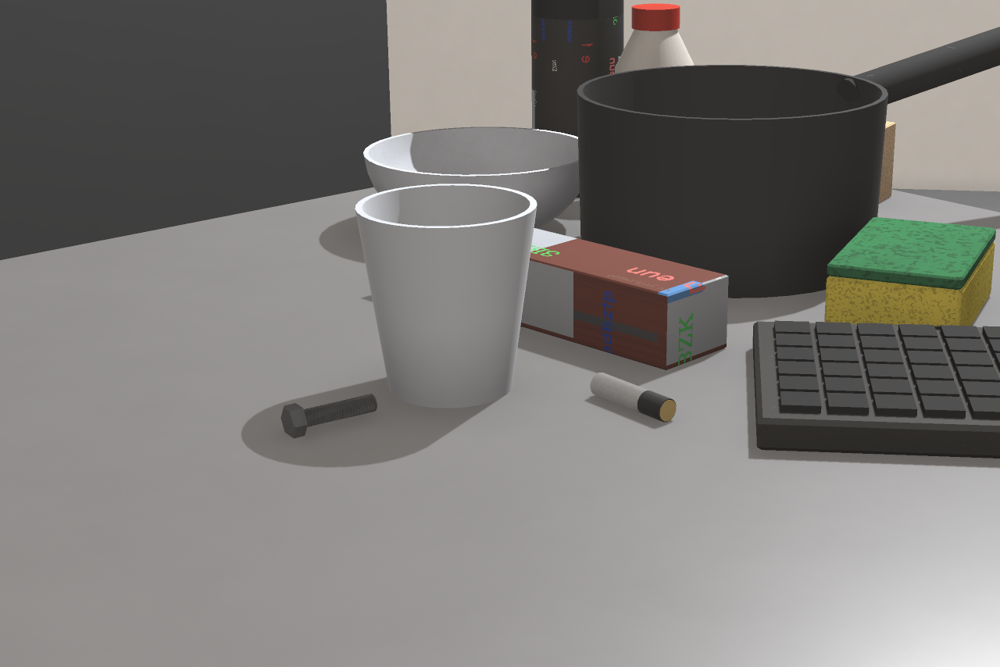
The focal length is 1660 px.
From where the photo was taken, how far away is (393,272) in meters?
0.705

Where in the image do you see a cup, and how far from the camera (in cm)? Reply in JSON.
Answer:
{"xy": [448, 287], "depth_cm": 70.0}

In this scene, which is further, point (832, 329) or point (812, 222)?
point (812, 222)

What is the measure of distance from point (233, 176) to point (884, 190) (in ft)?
2.008

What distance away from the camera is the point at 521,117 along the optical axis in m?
4.642

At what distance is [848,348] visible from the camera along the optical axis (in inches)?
29.29

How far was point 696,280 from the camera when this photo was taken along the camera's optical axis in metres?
0.776

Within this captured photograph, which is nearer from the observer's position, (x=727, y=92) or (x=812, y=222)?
(x=812, y=222)

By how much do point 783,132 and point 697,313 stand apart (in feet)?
0.417

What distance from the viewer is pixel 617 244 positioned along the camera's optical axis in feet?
2.937

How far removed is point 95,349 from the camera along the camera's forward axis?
0.808 meters

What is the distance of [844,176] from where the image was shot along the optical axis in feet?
2.848

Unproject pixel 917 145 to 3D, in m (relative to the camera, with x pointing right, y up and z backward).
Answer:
(1.121, 0.505, -4.470)

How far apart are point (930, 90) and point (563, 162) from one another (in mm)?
3597

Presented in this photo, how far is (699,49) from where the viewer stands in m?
4.494

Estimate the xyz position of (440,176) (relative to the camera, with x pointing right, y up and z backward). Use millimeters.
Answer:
(-34, 88, -937)

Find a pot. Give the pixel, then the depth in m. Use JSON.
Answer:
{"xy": [747, 171], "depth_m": 0.849}

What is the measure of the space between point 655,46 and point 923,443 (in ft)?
1.409

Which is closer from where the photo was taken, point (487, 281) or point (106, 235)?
point (487, 281)
